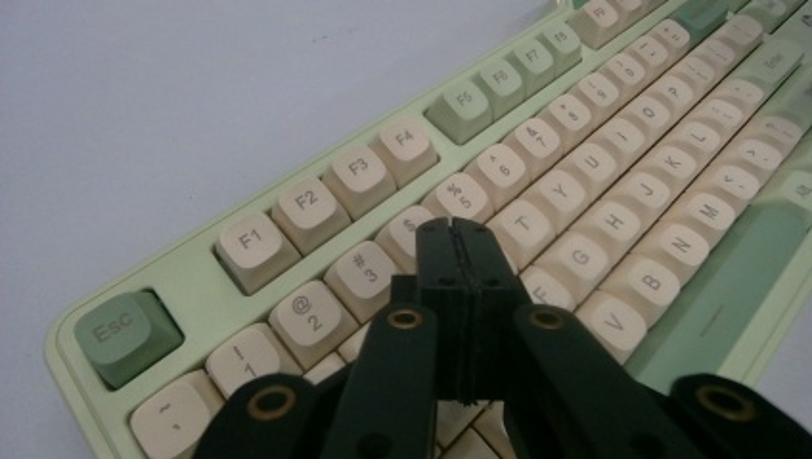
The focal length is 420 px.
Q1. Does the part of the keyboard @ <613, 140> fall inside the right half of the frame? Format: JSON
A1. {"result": "yes"}

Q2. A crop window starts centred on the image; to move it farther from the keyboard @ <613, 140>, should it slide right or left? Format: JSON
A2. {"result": "left"}

